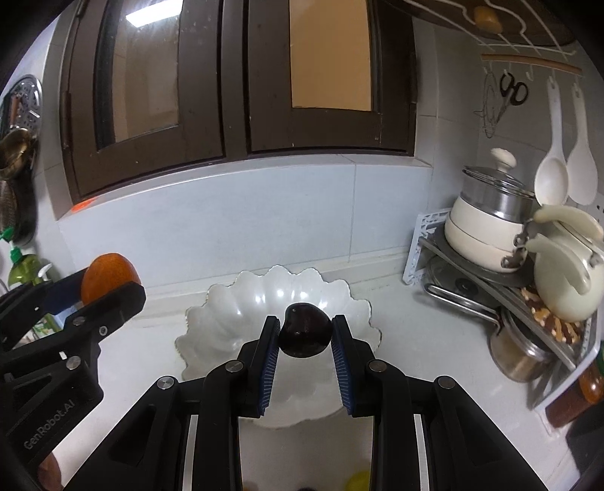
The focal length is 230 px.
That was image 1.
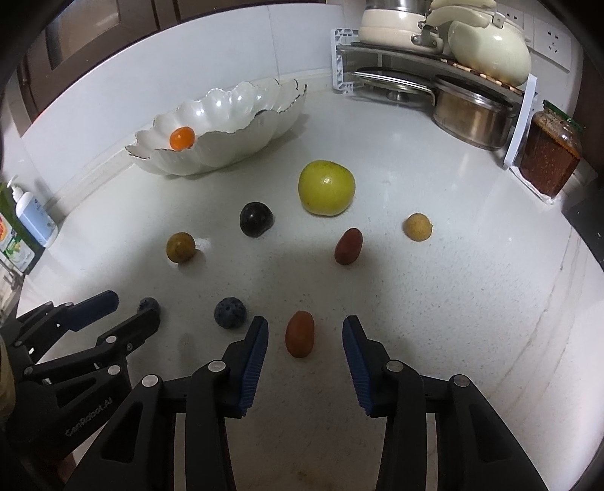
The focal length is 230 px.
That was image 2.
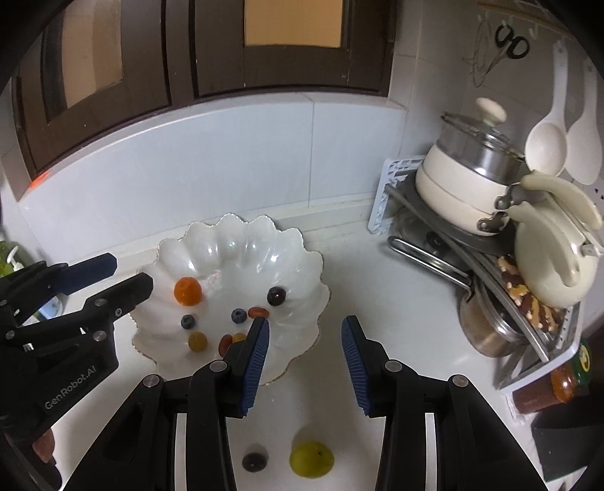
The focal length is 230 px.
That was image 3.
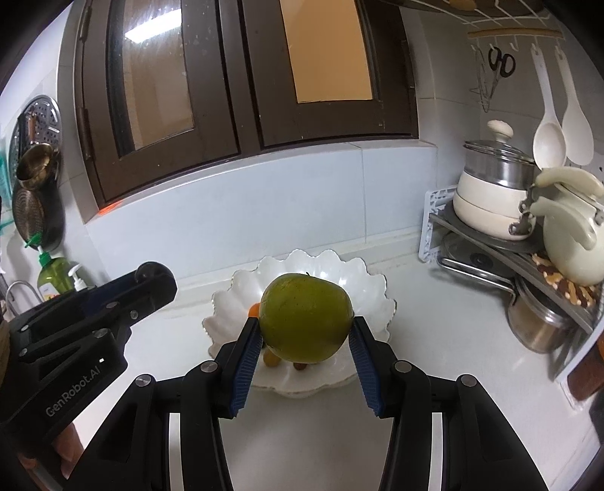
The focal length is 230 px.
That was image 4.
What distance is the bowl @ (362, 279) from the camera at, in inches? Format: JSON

{"answer_in": 15.1}

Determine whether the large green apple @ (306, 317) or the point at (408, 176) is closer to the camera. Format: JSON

{"answer": "large green apple @ (306, 317)"}

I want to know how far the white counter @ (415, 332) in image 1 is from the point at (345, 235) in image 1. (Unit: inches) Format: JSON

{"answer_in": 9.0}

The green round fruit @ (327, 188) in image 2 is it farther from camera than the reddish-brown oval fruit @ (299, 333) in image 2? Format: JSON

{"answer": true}

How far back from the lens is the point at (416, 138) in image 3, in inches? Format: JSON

{"answer_in": 15.3}

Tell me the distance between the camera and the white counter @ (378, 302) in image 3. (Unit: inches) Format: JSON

{"answer_in": 14.1}

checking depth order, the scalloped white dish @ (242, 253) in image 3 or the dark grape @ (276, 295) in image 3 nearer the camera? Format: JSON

{"answer": "dark grape"}

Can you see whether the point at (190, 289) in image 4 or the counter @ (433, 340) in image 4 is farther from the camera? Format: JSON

{"answer": "point at (190, 289) in image 4"}

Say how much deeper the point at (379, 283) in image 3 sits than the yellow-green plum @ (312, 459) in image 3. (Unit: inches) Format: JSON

{"answer_in": 8.4}

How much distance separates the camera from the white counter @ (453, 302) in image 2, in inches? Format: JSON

{"answer_in": 5.8}

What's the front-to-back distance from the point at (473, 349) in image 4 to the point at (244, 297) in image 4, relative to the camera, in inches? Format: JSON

{"answer_in": 5.2}

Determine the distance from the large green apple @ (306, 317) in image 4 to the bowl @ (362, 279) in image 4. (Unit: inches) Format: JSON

{"answer_in": 11.8}

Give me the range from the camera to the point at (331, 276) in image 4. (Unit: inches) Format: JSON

{"answer_in": 16.8}

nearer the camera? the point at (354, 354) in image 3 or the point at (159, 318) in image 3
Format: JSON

{"answer": "point at (354, 354) in image 3"}

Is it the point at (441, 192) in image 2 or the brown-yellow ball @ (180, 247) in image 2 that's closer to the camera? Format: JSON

{"answer": "brown-yellow ball @ (180, 247) in image 2"}

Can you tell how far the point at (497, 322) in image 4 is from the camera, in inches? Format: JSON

{"answer_in": 11.9}

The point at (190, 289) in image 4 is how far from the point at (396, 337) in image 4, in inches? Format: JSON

{"answer_in": 16.0}

